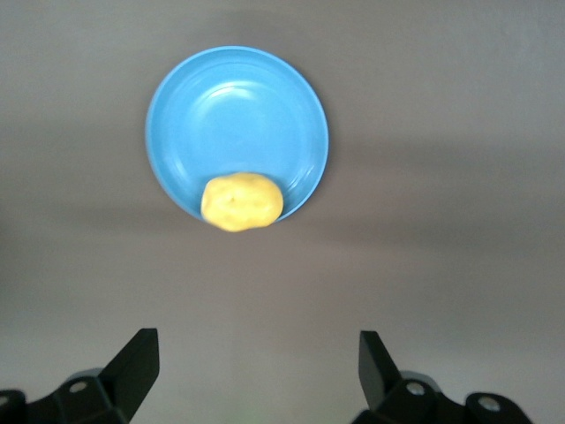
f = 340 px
Along the camera's viewing axis, the surface at <191, 321> is 0.493 meters out.
The surface at <134, 145> is at a depth of 0.404 meters.
The range from the camera to the surface at <445, 393> is 0.526 meters.
From the look of it, the surface at <125, 353> is 0.125 meters from the camera.
Along the camera's viewing axis, the surface at <392, 96> is 0.376 meters out.
